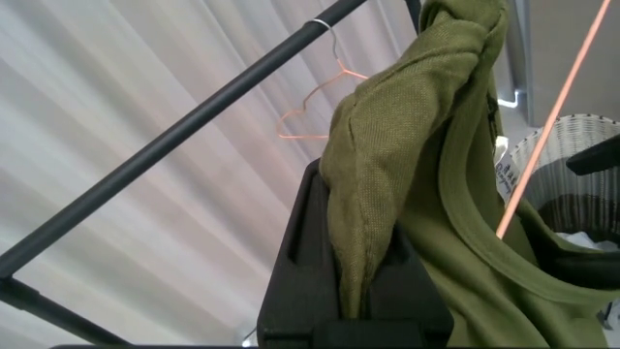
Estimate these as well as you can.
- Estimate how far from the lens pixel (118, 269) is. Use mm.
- Approximately 1063 mm.
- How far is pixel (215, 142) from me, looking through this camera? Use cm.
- Approximately 109.1 cm.
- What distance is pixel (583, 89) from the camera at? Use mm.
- Approximately 1286 mm.
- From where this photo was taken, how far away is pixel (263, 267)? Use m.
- Approximately 1.367 m.
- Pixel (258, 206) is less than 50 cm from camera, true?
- No.
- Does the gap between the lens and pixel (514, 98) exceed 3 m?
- No.
